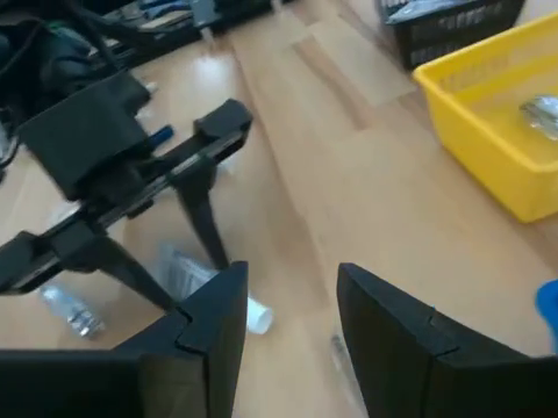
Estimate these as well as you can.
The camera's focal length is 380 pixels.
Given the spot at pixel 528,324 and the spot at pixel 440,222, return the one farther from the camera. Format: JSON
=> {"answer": "spot at pixel 440,222"}
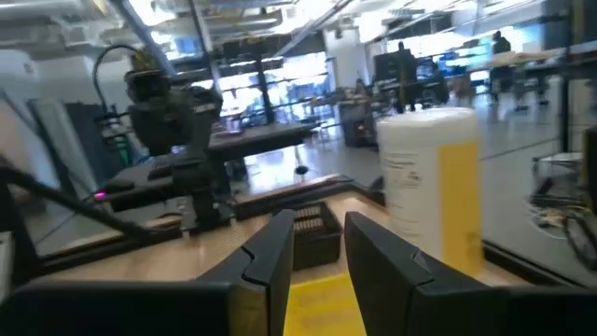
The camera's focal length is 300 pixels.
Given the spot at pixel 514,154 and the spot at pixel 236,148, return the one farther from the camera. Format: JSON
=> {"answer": "spot at pixel 514,154"}
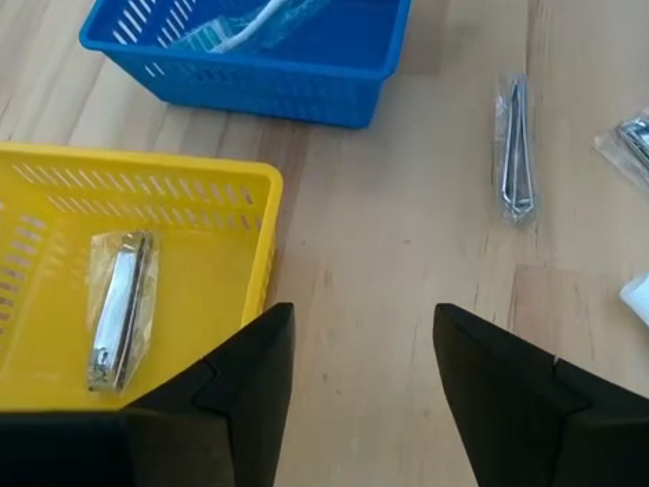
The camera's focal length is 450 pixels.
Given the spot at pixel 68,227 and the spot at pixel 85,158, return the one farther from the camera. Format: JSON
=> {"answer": "spot at pixel 68,227"}
